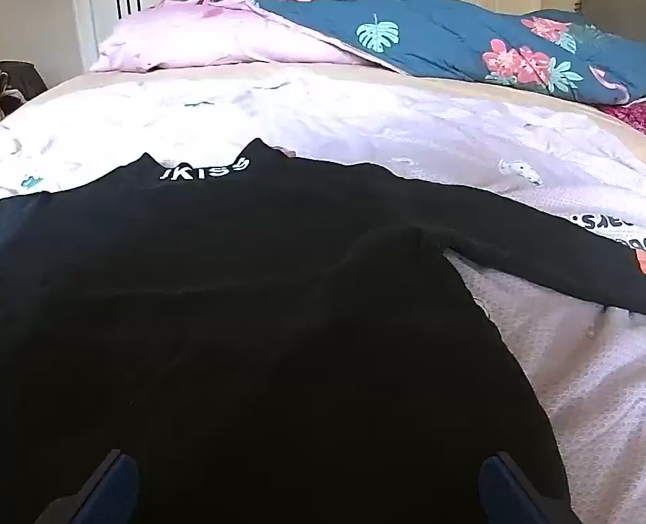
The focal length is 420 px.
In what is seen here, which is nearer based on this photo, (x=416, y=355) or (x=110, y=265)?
(x=416, y=355)

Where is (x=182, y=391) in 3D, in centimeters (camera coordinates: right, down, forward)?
(-6.9, 6.2, 19.1)

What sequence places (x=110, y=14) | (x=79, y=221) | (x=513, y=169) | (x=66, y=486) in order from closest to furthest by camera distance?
(x=66, y=486)
(x=79, y=221)
(x=513, y=169)
(x=110, y=14)

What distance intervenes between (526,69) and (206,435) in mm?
1171

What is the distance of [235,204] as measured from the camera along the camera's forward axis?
0.357 m

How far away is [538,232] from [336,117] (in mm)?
353

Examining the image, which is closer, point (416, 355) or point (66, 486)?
point (66, 486)

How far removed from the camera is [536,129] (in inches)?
24.13

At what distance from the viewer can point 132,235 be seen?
0.321 metres

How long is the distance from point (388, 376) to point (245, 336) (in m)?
0.081

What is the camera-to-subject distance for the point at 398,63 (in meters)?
1.002

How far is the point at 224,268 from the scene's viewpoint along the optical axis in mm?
276

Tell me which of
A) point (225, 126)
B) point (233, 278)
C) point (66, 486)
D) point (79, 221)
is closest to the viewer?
point (66, 486)

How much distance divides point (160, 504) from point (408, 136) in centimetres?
50.8

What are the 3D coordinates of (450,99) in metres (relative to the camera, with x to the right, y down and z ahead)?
(0.225, -0.300, 0.697)

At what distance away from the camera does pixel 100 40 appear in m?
2.791

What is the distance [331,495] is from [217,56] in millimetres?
1261

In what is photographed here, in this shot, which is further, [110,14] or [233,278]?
[110,14]

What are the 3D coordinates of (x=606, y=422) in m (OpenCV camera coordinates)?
(0.149, 0.075, 0.171)

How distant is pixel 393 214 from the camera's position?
13.34 inches

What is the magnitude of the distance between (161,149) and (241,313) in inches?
13.63

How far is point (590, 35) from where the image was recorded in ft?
3.250

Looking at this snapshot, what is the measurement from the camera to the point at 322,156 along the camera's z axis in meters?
0.472
